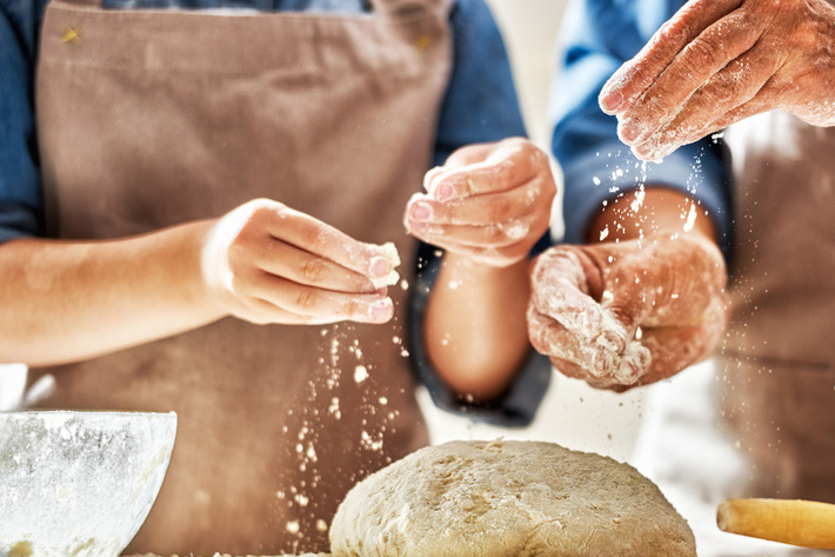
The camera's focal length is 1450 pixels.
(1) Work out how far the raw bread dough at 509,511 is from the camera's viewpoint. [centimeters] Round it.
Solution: 80 centimeters.
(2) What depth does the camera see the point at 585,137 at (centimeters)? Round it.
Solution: 116 centimeters.
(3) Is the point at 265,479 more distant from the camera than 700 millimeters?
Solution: Yes.
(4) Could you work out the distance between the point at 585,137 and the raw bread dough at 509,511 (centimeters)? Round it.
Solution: 44 centimeters.
